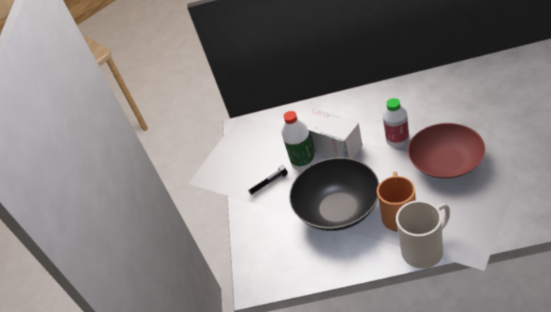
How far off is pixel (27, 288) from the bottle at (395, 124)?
It comes to 1.72 m.

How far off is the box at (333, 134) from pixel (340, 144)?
It comes to 0.03 m.

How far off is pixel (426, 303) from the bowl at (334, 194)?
It comes to 0.80 m.

